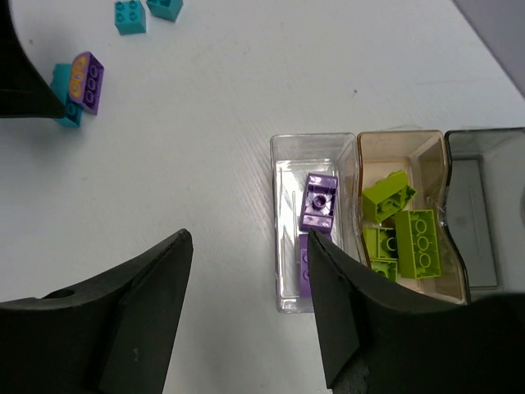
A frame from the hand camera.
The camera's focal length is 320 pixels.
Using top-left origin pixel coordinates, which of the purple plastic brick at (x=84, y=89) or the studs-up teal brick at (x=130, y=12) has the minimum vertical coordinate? the studs-up teal brick
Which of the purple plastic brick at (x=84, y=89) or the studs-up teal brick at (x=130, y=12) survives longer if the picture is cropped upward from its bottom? the studs-up teal brick
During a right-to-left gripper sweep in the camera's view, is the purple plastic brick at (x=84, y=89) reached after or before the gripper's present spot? after
